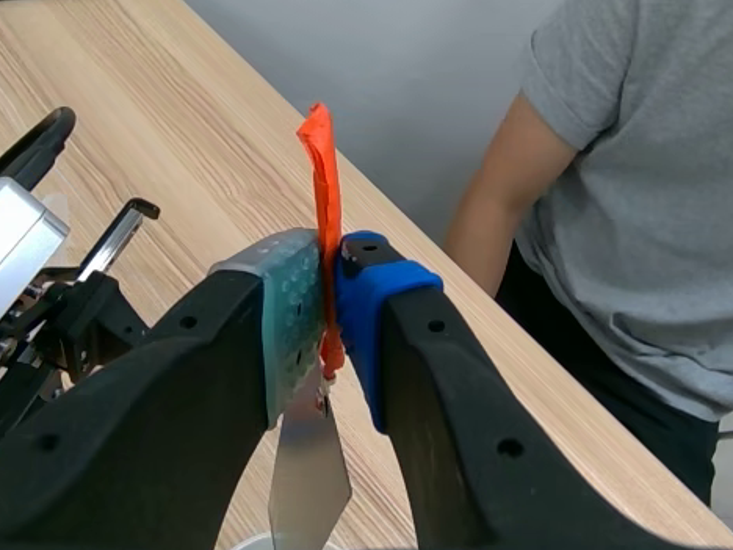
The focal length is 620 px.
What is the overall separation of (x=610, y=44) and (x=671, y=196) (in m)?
0.181

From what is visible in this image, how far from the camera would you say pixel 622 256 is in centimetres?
70.3

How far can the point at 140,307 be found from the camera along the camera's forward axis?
465 millimetres

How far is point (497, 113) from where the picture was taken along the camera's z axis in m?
1.008

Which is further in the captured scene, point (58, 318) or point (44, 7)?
point (44, 7)

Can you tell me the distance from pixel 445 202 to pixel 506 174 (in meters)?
0.470

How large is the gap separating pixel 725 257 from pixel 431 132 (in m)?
0.530

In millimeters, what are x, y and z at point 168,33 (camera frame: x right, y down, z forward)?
(-223, -272, 683)

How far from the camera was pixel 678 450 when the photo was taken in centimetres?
74.6

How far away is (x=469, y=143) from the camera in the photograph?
1056 mm

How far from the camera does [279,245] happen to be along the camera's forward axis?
0.119 metres

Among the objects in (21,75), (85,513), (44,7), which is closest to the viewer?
(85,513)

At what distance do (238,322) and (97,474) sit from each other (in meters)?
0.033

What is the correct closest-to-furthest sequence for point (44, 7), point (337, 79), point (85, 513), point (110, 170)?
point (85, 513) < point (110, 170) < point (44, 7) < point (337, 79)

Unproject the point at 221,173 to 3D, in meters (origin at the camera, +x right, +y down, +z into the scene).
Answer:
(-0.134, -0.095, 0.572)

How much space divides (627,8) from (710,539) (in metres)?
0.480

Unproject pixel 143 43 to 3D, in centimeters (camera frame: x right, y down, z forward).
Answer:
(-24.3, -25.3, 66.2)

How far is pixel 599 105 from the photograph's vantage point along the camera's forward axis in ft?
2.080

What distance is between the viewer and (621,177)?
2.216 ft

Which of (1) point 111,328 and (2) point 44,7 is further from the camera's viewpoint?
(2) point 44,7

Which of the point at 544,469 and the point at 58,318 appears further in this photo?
the point at 58,318

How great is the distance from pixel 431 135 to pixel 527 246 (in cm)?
33.4

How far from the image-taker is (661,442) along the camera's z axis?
742 millimetres
